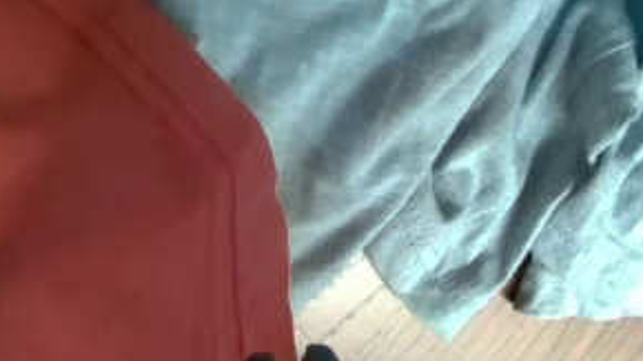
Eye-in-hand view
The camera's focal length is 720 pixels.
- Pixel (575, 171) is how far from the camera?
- ~224 millimeters
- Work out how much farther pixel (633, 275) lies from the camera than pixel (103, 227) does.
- ~56 millimeters
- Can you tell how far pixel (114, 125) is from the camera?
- ~189 millimeters
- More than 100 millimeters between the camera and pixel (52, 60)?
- yes
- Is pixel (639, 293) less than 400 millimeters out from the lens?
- yes
